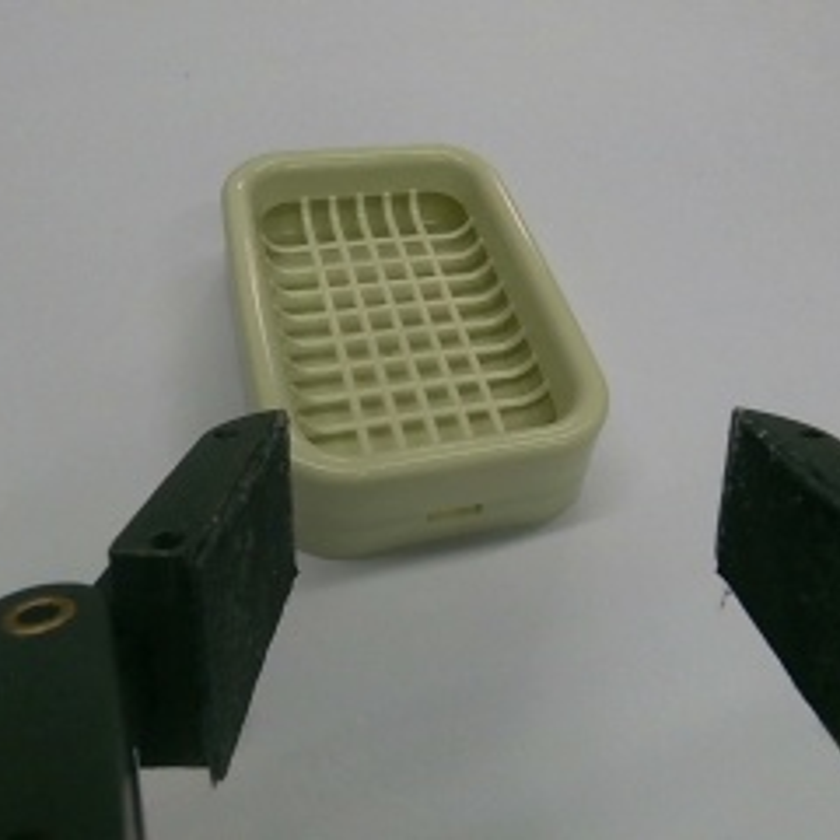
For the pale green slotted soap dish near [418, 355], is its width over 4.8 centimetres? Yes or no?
Yes
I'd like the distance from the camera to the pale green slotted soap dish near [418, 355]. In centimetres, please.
About 20.8 centimetres.
